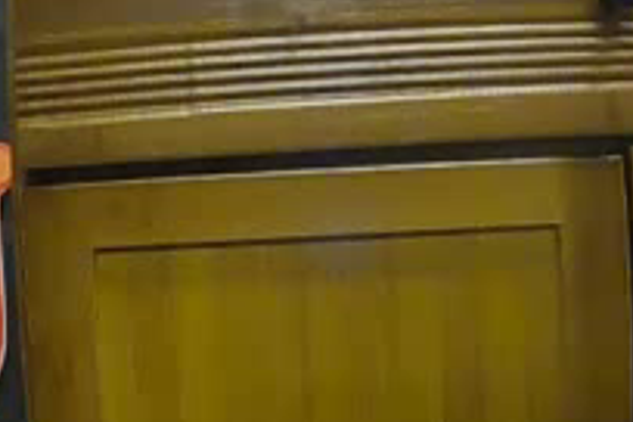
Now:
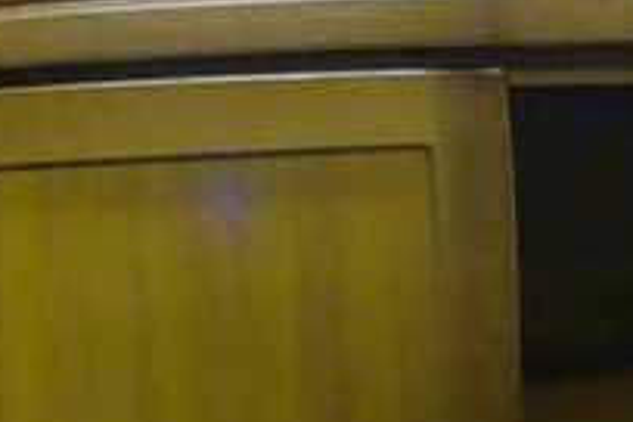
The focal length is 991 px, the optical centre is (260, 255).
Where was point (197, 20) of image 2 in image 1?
[353, 116]
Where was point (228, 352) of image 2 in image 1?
[380, 406]
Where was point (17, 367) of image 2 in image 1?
[195, 419]
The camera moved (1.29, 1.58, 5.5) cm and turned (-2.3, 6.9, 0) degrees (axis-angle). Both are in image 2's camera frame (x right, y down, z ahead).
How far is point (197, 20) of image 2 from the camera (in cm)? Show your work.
Match in image 1: (353, 116)
Lens distortion: too large to triangulate
Depth by eye ≈ 35.7 cm
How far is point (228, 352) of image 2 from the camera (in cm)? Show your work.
Match in image 1: (380, 406)
Lens distortion: too large to triangulate
Depth by eye ≈ 37.1 cm
